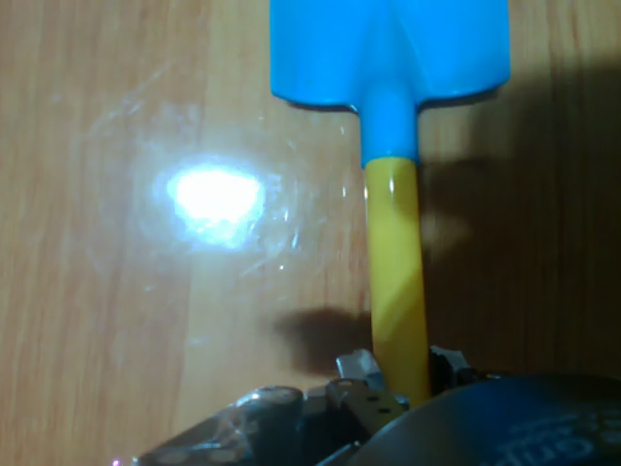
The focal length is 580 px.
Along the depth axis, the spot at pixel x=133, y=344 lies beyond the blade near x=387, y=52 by 1.8 in.
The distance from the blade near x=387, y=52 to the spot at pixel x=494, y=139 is 3.0 in.
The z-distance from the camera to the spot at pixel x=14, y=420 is 11.1 in.
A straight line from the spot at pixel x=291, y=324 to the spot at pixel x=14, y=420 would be 5.6 in long.
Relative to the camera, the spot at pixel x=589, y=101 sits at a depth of 11.0 in.
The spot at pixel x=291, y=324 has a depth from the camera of 11.1 in.
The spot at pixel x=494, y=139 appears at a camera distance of 11.0 in.
